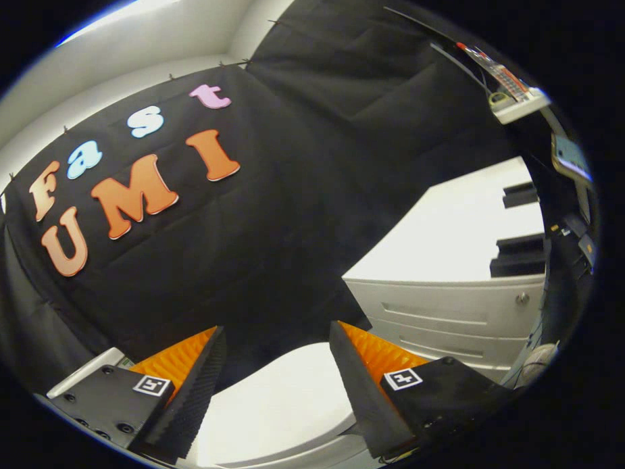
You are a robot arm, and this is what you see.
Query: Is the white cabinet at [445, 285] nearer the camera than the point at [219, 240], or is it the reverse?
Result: the white cabinet at [445, 285]
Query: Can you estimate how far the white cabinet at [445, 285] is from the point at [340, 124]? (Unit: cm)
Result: 115.2 centimetres
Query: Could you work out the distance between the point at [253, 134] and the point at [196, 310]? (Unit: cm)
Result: 104.5 centimetres
